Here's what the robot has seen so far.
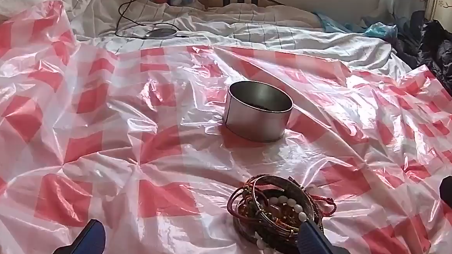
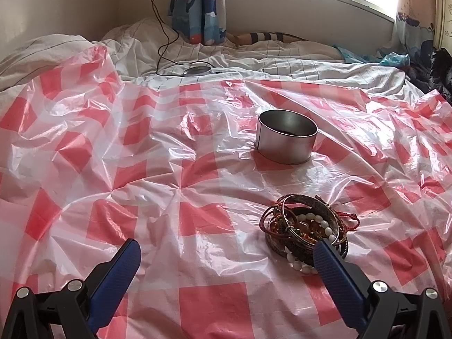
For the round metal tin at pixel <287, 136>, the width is 90 millimetres.
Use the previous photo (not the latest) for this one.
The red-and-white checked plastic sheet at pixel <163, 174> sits 266 millimetres from the camera.
